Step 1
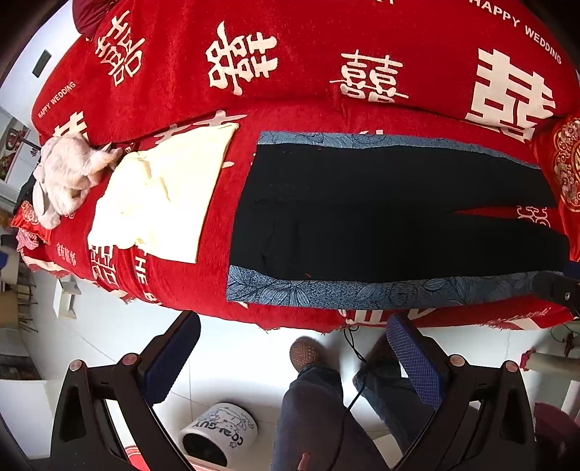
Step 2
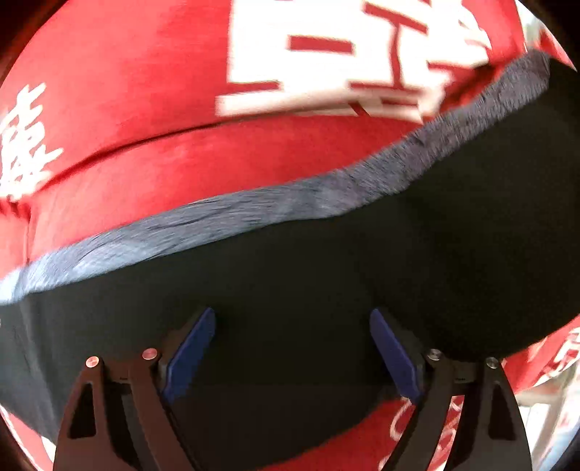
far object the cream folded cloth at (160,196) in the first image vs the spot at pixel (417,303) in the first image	cream folded cloth at (160,196) in the first image
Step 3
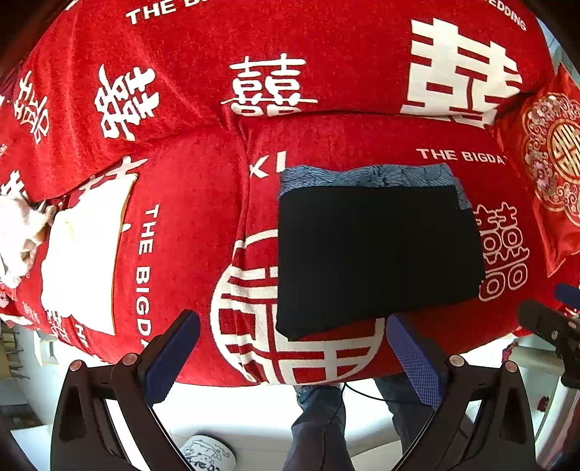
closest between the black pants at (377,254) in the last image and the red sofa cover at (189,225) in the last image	black pants
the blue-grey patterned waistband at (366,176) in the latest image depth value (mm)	260
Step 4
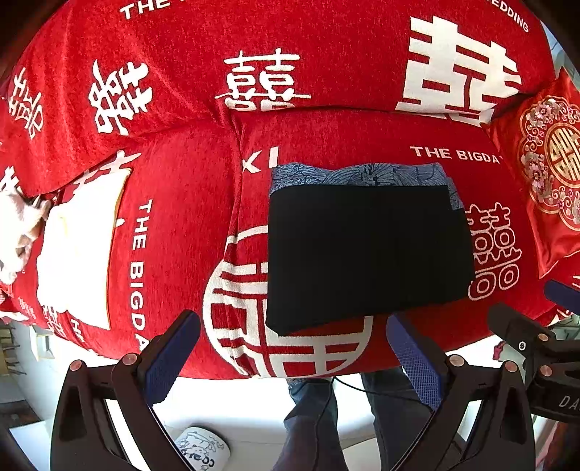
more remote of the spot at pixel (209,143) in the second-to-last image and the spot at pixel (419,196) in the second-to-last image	spot at pixel (209,143) in the second-to-last image
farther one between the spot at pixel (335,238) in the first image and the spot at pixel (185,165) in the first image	spot at pixel (185,165) in the first image
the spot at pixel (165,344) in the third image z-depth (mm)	80
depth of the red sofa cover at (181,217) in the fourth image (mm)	364
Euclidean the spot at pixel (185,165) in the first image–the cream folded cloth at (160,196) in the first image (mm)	97
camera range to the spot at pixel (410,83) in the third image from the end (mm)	172
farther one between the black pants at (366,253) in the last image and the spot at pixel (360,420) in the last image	spot at pixel (360,420) in the last image
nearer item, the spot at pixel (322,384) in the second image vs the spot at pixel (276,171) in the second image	spot at pixel (322,384) in the second image
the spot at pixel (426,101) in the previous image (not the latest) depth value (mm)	327
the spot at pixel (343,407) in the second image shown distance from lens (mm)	111
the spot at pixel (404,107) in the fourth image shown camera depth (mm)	349
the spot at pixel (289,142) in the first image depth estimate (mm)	433
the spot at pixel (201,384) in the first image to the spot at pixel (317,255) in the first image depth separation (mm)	439
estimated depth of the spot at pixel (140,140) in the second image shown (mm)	159
